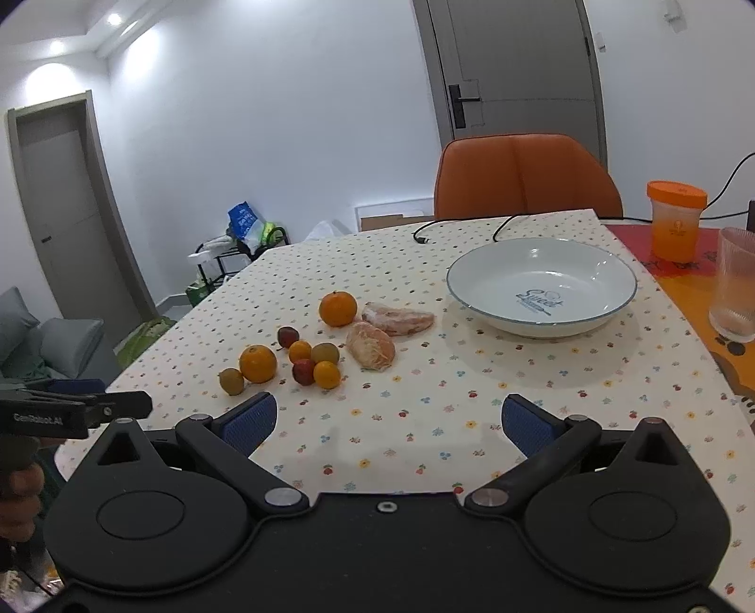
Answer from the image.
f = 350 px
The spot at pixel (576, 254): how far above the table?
around 2.9 centimetres
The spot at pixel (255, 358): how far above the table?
around 2.8 centimetres
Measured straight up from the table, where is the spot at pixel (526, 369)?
around 0.0 centimetres
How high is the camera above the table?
around 20.0 centimetres
